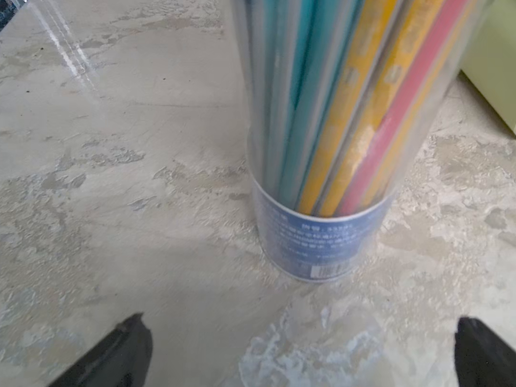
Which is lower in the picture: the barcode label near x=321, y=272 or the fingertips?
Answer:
the fingertips
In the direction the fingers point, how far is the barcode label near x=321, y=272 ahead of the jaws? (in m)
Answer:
about 0.050 metres
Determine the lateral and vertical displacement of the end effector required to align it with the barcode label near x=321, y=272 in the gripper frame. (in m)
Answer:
right: 0.008 metres, down: 0.029 metres
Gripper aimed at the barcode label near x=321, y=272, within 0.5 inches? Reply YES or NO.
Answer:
NO
